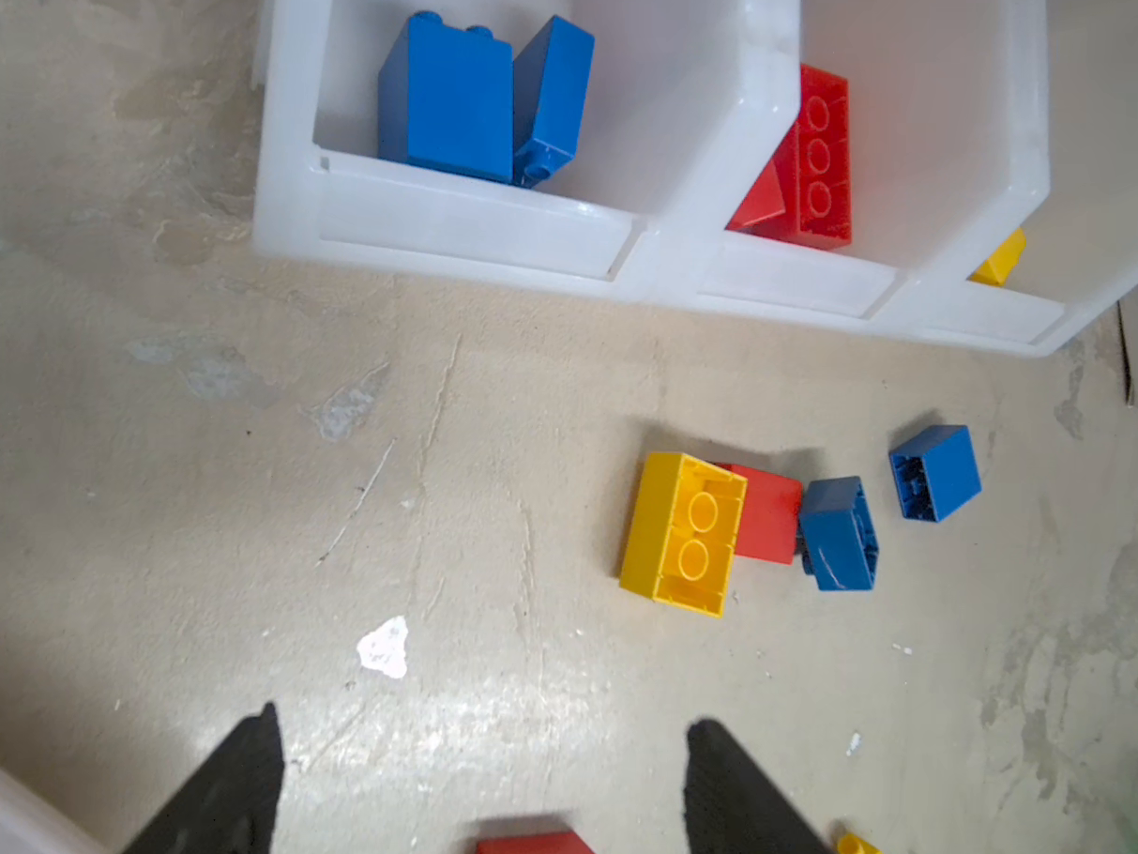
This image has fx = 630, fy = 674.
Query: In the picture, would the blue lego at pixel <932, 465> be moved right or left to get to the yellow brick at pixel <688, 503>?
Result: Left
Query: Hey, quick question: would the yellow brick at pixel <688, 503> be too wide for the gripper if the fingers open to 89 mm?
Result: No
